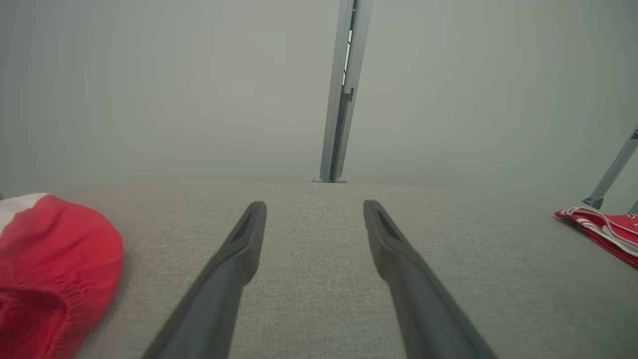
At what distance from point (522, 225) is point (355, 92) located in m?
0.467

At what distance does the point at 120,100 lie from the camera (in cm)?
57.2

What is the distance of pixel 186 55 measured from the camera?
0.547 meters

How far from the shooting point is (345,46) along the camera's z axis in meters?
0.585

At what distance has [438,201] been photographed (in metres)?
0.415

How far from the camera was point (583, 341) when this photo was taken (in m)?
0.204

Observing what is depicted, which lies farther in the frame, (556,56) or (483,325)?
(556,56)

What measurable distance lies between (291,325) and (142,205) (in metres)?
0.265

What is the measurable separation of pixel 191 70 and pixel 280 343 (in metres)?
0.611

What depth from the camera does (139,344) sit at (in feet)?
0.551

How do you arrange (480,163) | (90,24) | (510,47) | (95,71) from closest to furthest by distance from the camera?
(90,24)
(95,71)
(510,47)
(480,163)

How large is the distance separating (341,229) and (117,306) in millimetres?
228

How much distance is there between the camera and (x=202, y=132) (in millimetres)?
632

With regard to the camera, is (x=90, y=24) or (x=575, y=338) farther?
(x=90, y=24)

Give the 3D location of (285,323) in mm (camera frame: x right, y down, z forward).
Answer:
(-27, 106, 194)

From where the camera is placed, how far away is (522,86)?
67.4cm

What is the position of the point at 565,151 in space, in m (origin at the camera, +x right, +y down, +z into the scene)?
(0.826, -0.132, 0.794)

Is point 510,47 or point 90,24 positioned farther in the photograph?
point 510,47

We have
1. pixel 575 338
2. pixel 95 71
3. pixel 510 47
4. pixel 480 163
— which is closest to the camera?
pixel 575 338

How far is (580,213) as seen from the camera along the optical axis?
0.379 meters

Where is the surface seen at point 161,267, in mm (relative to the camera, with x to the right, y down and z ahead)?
(-150, 73, 229)

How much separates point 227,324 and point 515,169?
101.2 centimetres

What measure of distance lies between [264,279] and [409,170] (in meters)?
0.655
